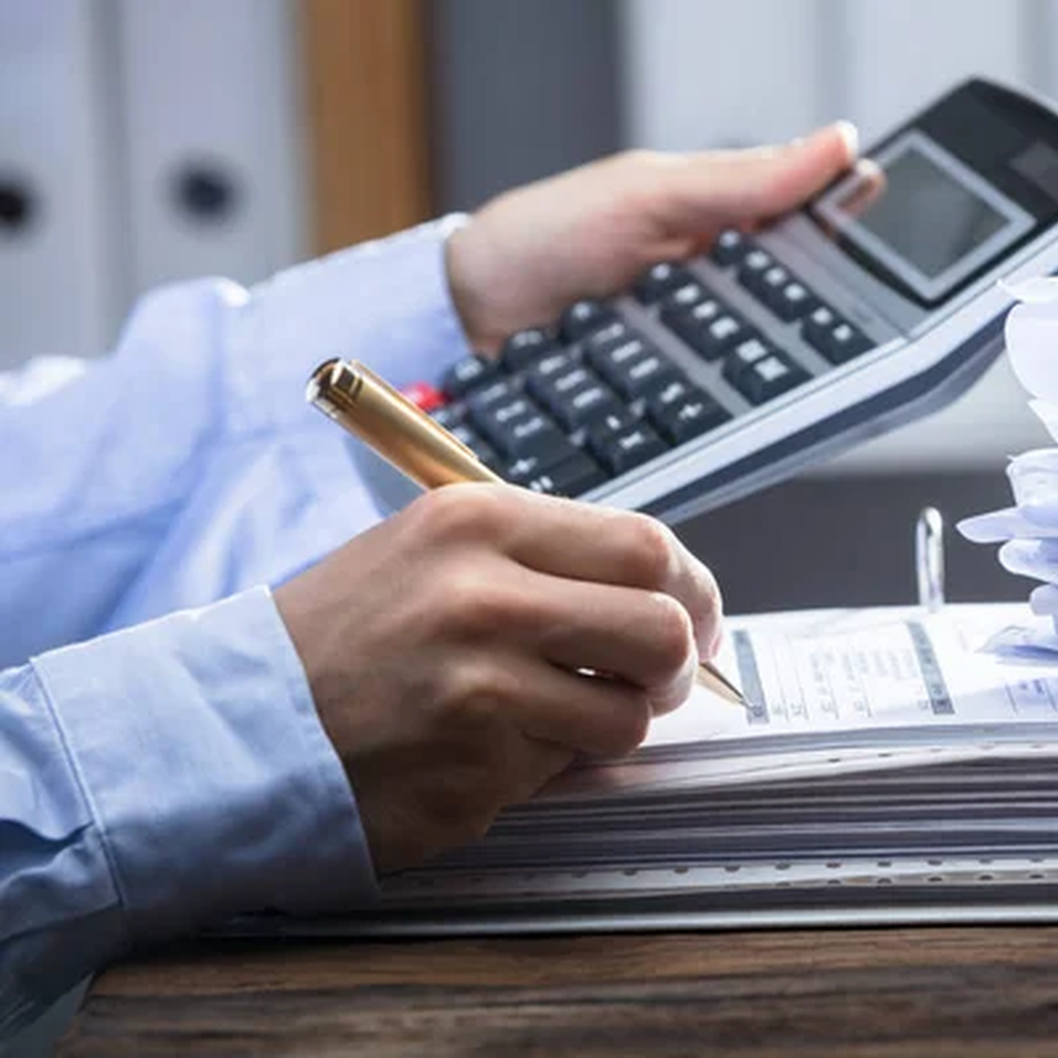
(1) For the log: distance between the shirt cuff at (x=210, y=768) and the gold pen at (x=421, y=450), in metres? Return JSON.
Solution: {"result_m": 0.093}
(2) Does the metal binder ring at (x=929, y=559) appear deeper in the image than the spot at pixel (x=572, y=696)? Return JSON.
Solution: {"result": true}
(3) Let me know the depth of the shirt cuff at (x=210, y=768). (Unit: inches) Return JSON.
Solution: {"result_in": 31.0}
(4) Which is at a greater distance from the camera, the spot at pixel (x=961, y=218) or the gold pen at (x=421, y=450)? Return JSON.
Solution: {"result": "spot at pixel (x=961, y=218)"}
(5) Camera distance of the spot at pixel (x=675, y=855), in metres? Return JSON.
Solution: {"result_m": 0.802}
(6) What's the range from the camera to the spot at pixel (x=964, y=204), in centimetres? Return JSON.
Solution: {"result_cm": 103.4}
